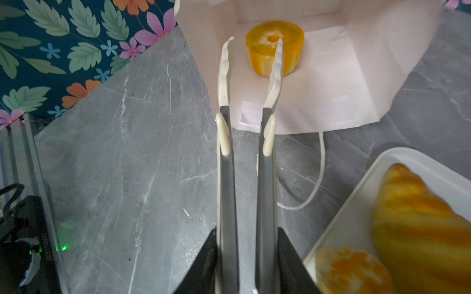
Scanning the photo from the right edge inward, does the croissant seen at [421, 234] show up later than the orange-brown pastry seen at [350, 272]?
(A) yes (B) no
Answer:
(B)
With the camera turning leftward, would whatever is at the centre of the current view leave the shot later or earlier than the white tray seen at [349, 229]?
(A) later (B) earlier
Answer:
(A)
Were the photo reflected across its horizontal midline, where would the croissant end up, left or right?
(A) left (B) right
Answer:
(B)
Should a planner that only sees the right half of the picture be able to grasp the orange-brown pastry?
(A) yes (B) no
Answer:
(A)
